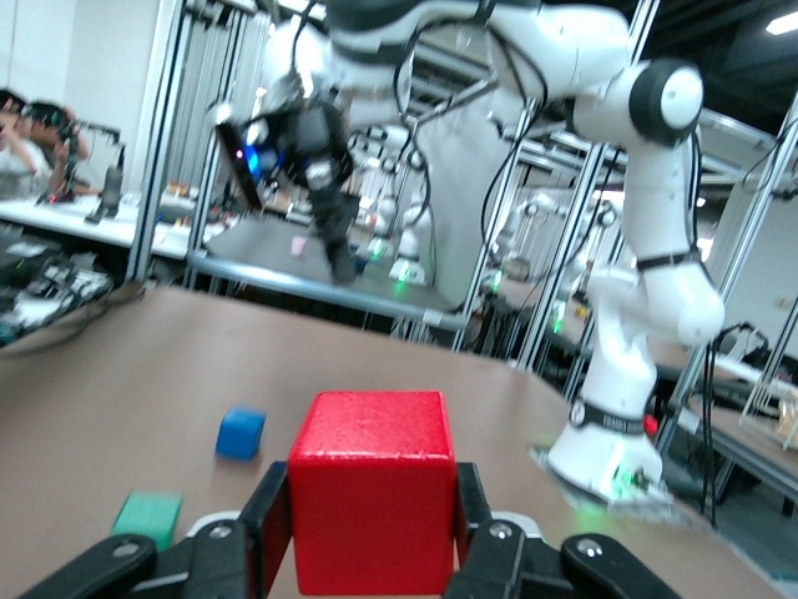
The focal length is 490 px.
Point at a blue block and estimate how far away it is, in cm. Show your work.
Location: (242, 424)
Edge pixels: (234, 458), (246, 408)
Size in pixels = sqrt((246 - 234)^2 + (458 - 408)^2) = 51 px
Physical size ≈ 6.9 cm
Depth = focal length * physical size / size in pixels = 490 * 6.9 / 51 = 66.3 cm
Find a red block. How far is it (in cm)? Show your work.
Location: (372, 471)
Edge pixels: (291, 493), (454, 493)
Size in pixels = 454 - 291 = 163 px
Physical size ≈ 4.7 cm
Depth = focal length * physical size / size in pixels = 490 * 4.7 / 163 = 14.1 cm
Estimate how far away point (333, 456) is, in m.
0.138
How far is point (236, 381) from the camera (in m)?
0.878
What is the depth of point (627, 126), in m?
0.640
